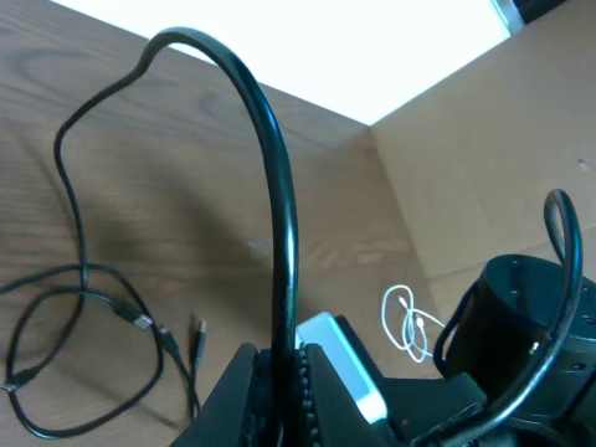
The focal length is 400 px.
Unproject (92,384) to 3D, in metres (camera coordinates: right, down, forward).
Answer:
(-0.176, 0.138, 0.335)

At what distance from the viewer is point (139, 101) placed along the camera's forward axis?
1.616 feet

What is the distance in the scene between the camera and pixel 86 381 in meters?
0.33

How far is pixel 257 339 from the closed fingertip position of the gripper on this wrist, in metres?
0.42

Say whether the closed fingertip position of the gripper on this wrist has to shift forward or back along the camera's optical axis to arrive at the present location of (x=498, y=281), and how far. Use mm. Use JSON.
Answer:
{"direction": "forward", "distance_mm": 89}

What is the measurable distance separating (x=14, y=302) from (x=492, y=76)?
0.93 metres

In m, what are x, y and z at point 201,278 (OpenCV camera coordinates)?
(-0.112, 0.064, 0.466)

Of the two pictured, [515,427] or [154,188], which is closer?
[515,427]

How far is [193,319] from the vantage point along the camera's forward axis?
436mm

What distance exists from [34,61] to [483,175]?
2.688 feet

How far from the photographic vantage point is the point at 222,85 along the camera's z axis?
0.64m

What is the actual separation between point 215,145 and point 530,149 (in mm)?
635

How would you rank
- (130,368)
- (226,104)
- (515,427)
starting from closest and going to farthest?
(515,427) → (130,368) → (226,104)

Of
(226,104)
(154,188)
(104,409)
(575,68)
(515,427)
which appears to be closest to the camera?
(515,427)

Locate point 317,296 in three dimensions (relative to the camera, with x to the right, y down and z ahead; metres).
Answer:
(0.029, 0.111, 0.619)

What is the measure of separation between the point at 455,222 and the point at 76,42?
0.78m

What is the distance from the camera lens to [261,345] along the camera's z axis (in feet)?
1.63

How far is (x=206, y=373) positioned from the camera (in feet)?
1.39

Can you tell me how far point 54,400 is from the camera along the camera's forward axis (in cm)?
31.0

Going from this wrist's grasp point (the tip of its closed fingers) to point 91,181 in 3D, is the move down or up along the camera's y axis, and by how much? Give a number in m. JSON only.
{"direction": "up", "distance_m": 0.077}

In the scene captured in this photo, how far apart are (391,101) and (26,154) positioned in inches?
31.38

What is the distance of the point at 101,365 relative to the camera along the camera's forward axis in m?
0.35

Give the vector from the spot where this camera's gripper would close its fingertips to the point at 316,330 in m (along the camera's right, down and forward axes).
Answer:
(0.011, 0.005, 0.050)

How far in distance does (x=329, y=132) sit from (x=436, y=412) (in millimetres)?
776

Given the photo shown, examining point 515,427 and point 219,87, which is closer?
point 515,427

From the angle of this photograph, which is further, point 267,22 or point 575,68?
point 575,68

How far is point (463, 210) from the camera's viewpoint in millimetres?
897
